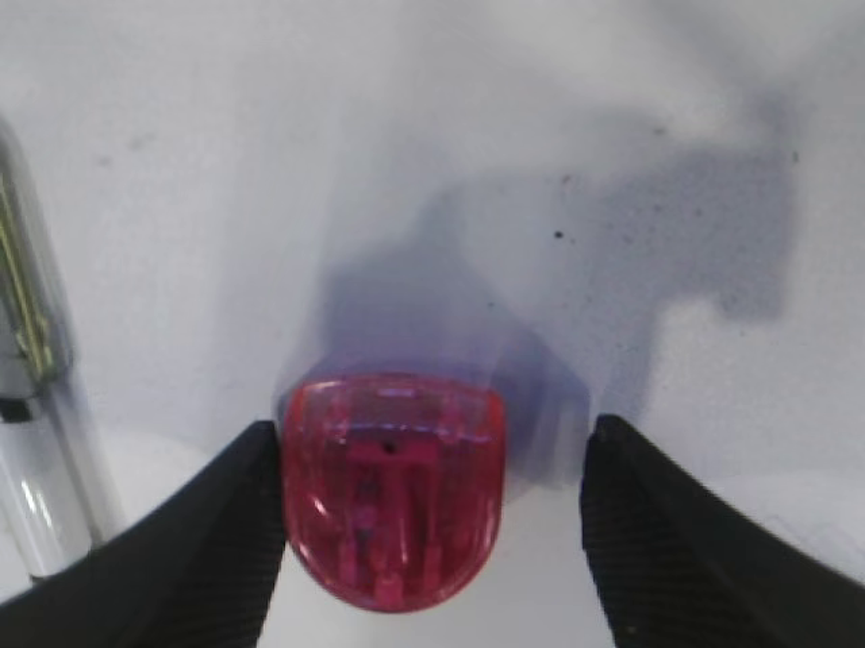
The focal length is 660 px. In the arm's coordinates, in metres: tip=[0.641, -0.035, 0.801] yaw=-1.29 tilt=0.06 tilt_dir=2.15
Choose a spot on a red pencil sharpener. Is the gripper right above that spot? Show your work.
Red pencil sharpener: pixel (393, 493)
Going straight down, the gripper lands at: (428, 436)
Error right in the image ≈ -0.006 m
Error up in the image ≈ -0.001 m
Image right, in the arm's axes = (cos(yaw), sin(yaw)) = (cos(-1.29), sin(-1.29)) = (0.277, -0.961)
Image up, in the arm's axes = (-sin(yaw), cos(yaw)) = (0.961, 0.277)
Move = error right × image right + error up × image up = -0.006 × (0.277, -0.961) + (-0.001) × (0.961, 0.277) = (-0.003, 0.005) m
Goal = tip + move = (0.641, -0.035) + (-0.003, 0.005) = (0.638, -0.030) m
Length of the move = √((-0.003)² + 0.005²) = 0.006 m
Lined up (within 0.02 m)? 0.006 < 0.02, so yes
